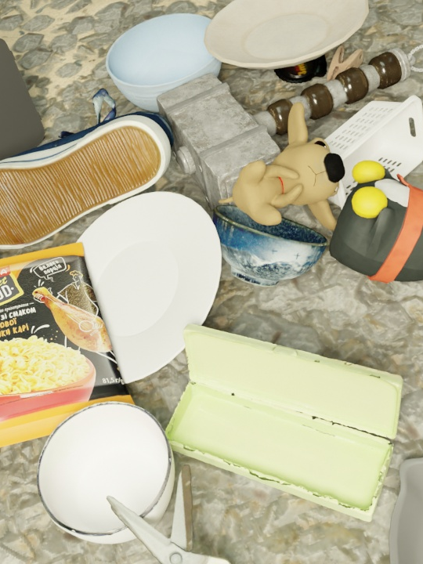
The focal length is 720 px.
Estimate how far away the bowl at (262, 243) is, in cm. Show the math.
Edges: (212, 216), (327, 245)
Actual span ≈ 11.6 cm
Apparent span = √((327 − 212)² + (245 − 216)²) = 119 px
Distance = focal length × actual span / apparent span = 720 × 11.6 / 119 = 70.2 cm
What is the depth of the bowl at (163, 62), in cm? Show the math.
Edges: (112, 80), (210, 21)
Actual span ≈ 14.8 cm
Apparent span = √((210 − 112)² + (80 − 21)²) = 114 px
Distance = focal length × actual span / apparent span = 720 × 14.8 / 114 = 93.5 cm
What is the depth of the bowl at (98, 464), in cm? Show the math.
Edges: (106, 401), (106, 544)
Actual span ≈ 12.0 cm
Apparent span = 544 − 401 = 143 px
Distance = focal length × actual span / apparent span = 720 × 12.0 / 143 = 60.4 cm
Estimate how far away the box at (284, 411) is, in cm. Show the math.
Edges: (179, 399), (391, 456)
Actual span ≈ 18.6 cm
Apparent span = √((391 − 179)² + (456 − 399)²) = 220 px
Distance = focal length × actual span / apparent span = 720 × 18.6 / 220 = 60.9 cm
